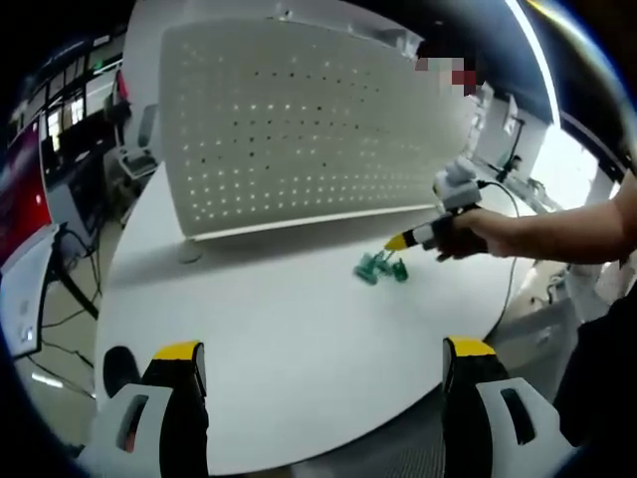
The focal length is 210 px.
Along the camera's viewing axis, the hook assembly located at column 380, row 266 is 37 cm out.
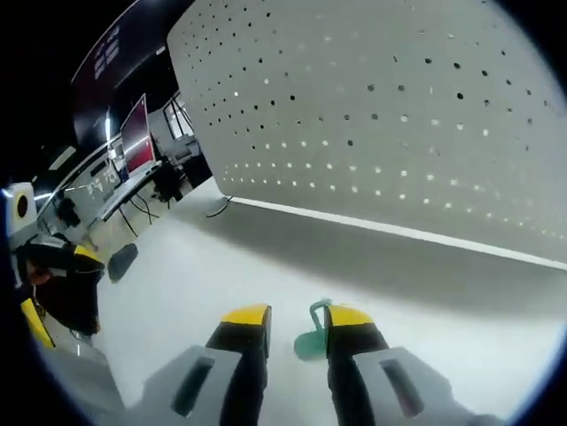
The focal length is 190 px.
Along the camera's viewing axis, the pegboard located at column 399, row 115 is 12 cm out.
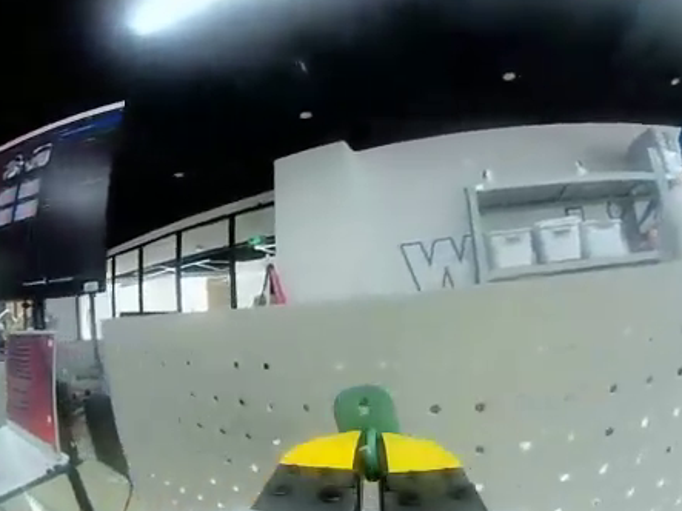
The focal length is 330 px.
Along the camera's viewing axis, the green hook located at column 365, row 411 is 12 cm out.
